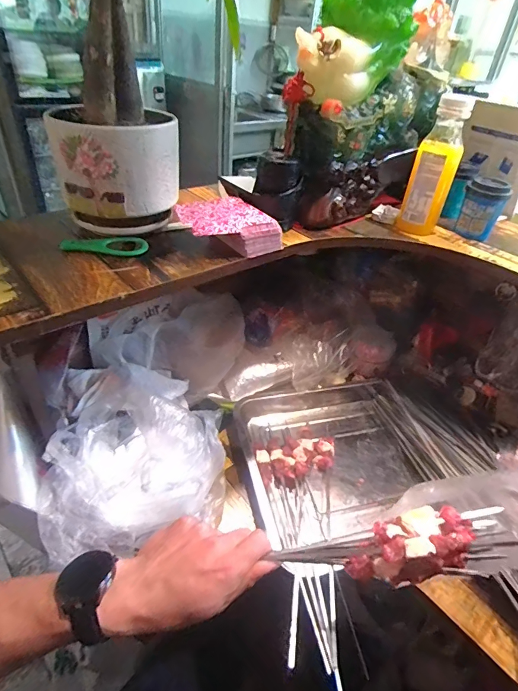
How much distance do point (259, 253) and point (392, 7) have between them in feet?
1.098

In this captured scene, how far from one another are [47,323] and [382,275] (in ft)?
2.087

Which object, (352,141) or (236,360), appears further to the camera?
(236,360)

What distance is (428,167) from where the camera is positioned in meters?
0.530

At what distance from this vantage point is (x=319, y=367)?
2.176 feet

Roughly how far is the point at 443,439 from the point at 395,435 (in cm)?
7.1

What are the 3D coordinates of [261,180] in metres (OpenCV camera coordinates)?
(0.003, -0.218, 0.529)

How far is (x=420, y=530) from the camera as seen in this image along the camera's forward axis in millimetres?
358

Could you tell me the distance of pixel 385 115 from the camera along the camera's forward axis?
1.874 feet

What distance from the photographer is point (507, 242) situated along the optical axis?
0.608 meters

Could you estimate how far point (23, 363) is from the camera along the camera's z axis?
0.498 metres

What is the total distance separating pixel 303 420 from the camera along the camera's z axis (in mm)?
680

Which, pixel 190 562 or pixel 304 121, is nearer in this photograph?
pixel 190 562

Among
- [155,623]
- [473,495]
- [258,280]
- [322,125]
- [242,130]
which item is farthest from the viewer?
[242,130]

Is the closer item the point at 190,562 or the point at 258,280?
the point at 190,562

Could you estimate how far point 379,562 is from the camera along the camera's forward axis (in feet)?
1.206

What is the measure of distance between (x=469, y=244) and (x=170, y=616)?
58.7 cm

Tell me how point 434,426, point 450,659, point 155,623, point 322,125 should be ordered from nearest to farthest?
point 155,623 → point 322,125 → point 434,426 → point 450,659

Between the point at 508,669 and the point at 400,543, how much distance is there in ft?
0.763

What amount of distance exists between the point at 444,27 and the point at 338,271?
403 millimetres

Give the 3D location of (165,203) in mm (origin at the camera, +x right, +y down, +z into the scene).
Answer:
(-112, -171, 482)

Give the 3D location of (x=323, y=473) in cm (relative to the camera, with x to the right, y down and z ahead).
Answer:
(9.8, 19.3, 60.6)

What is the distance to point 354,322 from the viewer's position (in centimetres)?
73.9
